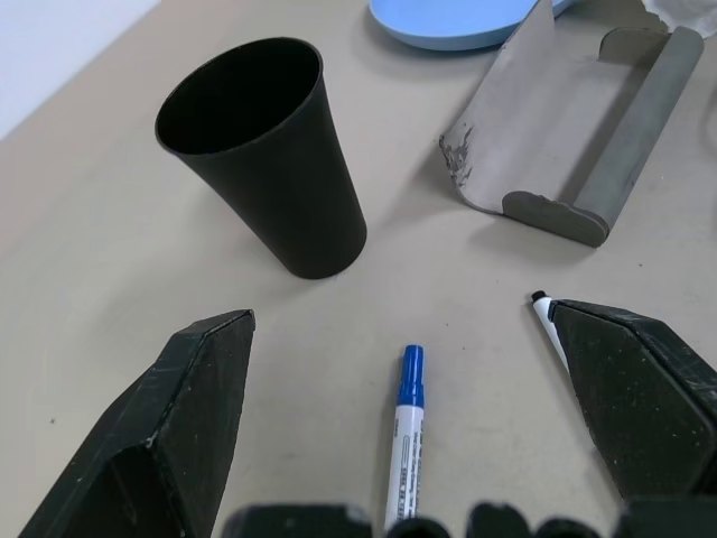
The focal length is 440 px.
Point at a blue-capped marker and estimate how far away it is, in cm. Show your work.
Pixel: (406, 435)
Opposite edges: (393, 437), (421, 439)
Span in the image = sqrt((421 - 393)**2 + (439 - 437)**2) = 28 px
Real span ~ 1.2 cm
Depth = focal length * real span / span in the image = 440 * 1.2 / 28 = 18.9 cm
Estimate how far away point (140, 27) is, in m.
0.525
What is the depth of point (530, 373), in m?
0.209
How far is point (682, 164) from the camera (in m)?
0.243
